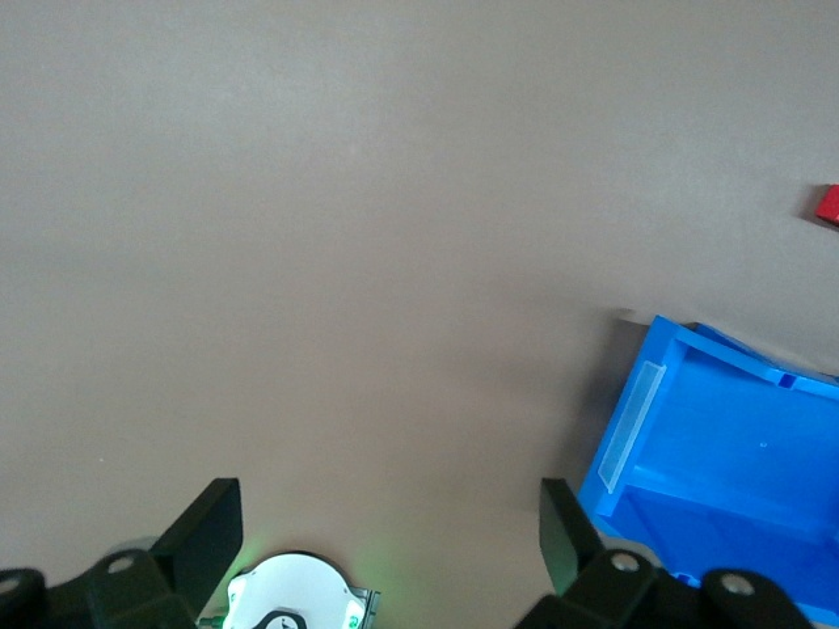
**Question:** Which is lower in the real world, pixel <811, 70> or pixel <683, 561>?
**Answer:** pixel <811, 70>

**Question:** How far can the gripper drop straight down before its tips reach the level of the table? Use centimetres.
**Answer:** ~42.5 centimetres

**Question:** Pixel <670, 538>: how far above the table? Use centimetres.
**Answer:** ~8.8 centimetres

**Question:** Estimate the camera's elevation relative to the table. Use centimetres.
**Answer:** ~56.9 centimetres

